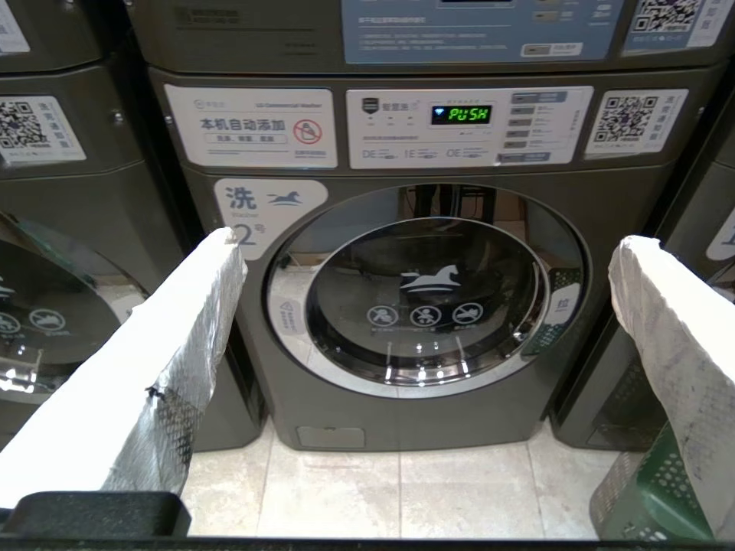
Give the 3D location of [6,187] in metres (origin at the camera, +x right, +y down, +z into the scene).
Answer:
(-0.459, -0.112, 0.657)

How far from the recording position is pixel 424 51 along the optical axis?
20.50 inches

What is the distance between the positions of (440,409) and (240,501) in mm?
524

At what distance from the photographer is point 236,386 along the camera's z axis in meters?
1.104

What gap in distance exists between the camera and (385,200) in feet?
2.218

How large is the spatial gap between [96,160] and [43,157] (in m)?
0.059

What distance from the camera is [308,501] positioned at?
117.8cm

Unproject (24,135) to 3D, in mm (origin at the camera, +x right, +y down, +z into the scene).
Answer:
(-402, -165, 606)

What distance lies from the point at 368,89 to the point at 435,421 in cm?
79.4

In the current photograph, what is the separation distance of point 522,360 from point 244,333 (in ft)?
1.722

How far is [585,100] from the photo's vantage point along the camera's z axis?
0.569 metres

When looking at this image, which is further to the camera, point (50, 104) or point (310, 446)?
point (310, 446)

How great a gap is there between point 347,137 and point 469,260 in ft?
0.956

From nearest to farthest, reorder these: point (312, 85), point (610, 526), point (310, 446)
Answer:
point (312, 85) < point (610, 526) < point (310, 446)

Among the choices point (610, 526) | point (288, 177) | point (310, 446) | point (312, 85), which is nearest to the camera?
point (312, 85)

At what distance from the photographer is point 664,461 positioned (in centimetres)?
99.6

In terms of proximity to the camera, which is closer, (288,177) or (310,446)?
(288,177)

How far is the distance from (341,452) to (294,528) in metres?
0.204

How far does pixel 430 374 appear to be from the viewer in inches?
39.14

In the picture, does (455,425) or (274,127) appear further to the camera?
(455,425)

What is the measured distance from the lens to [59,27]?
0.529m

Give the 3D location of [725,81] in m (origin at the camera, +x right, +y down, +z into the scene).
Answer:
(0.446, -0.242, 0.614)

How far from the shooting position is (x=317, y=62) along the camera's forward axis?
53.1 centimetres
